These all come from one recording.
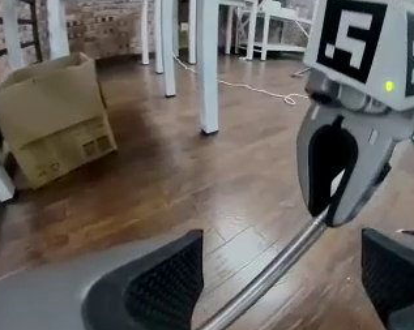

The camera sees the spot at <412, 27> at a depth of 0.052 metres.
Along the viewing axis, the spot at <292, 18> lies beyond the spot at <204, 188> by 1.400 metres.
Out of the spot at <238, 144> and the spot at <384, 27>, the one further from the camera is the spot at <238, 144>.
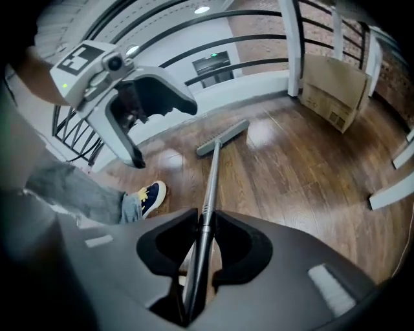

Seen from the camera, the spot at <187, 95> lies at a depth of 0.108 metres.
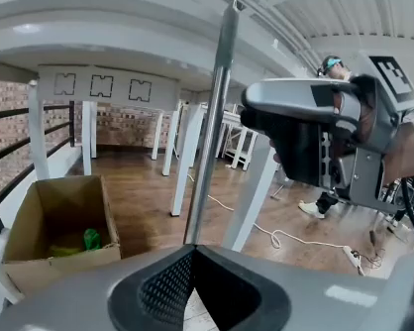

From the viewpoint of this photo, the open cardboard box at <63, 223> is 0.483 metres away.
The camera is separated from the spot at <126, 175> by 1.186 metres.
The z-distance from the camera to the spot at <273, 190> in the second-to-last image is 0.266 metres.
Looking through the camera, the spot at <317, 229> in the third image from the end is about 0.155 metres away.
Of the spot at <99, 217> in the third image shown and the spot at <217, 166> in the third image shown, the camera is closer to the spot at <99, 217> in the third image shown.
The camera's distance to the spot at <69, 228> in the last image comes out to 0.506 metres.
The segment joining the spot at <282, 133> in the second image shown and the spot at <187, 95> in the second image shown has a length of 0.423 metres.
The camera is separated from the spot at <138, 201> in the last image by 0.897 metres.
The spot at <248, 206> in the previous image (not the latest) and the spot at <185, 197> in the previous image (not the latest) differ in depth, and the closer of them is the spot at <248, 206> in the previous image (not the latest).
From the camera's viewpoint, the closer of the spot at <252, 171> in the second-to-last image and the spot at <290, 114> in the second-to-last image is the spot at <252, 171> in the second-to-last image.
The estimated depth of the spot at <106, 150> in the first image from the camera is 0.656 metres.
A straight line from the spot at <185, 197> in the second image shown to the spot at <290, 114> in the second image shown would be 0.635 metres long.
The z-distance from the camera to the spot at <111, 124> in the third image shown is 1.571 metres.
